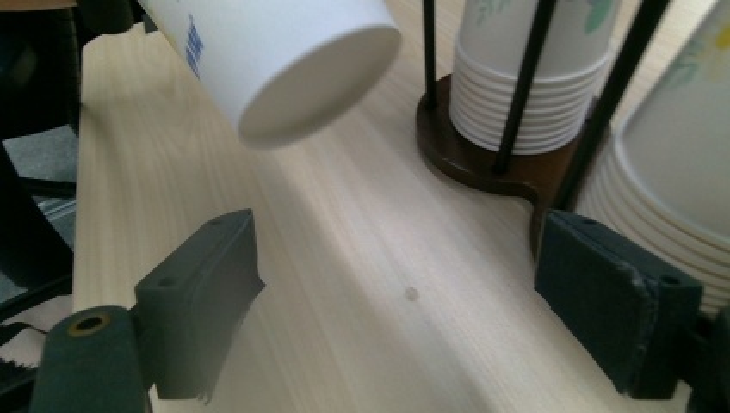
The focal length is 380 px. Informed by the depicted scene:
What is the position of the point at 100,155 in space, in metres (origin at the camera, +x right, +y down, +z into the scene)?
(-0.186, -0.035, 0.262)

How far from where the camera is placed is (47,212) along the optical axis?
1.17 metres

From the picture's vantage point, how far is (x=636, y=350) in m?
0.07

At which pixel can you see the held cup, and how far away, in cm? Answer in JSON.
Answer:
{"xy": [293, 59], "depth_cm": 8.2}

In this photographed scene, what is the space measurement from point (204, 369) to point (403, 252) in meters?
0.13

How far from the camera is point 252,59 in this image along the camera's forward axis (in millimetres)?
84

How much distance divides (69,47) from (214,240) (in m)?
0.33

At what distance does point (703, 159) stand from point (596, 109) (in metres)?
0.03

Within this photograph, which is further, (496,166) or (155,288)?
(496,166)

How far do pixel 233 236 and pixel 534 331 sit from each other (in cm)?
12.9

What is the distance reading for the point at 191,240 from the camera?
8.2cm

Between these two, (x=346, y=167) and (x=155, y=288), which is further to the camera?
(x=346, y=167)

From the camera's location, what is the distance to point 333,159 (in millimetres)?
231

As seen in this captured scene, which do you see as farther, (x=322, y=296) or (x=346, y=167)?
(x=346, y=167)

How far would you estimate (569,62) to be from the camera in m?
0.16

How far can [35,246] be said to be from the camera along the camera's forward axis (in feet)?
1.23

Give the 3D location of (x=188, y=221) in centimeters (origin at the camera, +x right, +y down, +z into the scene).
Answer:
(-10.1, 0.9, 21.4)

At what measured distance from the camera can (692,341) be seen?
0.06 m
